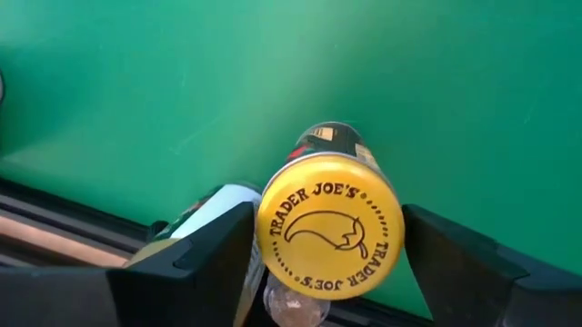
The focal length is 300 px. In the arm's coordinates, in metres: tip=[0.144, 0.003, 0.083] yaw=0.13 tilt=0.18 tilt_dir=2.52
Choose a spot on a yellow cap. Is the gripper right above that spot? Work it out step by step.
Yellow cap: at (329, 237)
Spot straight below the gripper: (320, 217)
Offset right in the image ≈ 0.003 m
Offset up in the image ≈ 0.002 m
Image right, in the arm's axes = (cos(yaw), sin(yaw)) = (cos(0.13), sin(0.13)) = (0.992, 0.130)
Image up, in the arm's axes = (-sin(yaw), cos(yaw)) = (-0.130, 0.992)
Move = offset right * image right + offset up * image up = 0.003 * (0.992, 0.130) + 0.002 * (-0.130, 0.992) = (0.003, 0.002) m
Goal = tip + move = (0.144, 0.003) + (0.003, 0.002) = (0.147, 0.005) m
Distance to move = sqrt(0.003^2 + 0.002^2) = 0.004 m
Lined up (within 0.02 m)? 0.004 < 0.02, so yes
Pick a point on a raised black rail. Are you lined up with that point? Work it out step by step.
Raised black rail: at (55, 213)
Spot straight below the gripper: (320, 217)
Offset right in the image ≈ -0.203 m
Offset up in the image ≈ -0.040 m
Image right, in the arm's axes = (cos(yaw), sin(yaw)) = (cos(0.13), sin(0.13)) = (0.992, 0.130)
Image up, in the arm's axes = (-sin(yaw), cos(yaw)) = (-0.130, 0.992)
Move = offset right * image right + offset up * image up = -0.203 * (0.992, 0.130) + (-0.040) * (-0.130, 0.992) = (-0.196, -0.066) m
Goal = tip + move = (0.144, 0.003) + (-0.196, -0.066) = (-0.052, -0.063) m
Distance to move = sqrt((-0.196)^2 + (-0.066)^2) = 0.207 m
Lined up (within 0.02 m)? 0.207 >= 0.02, so no
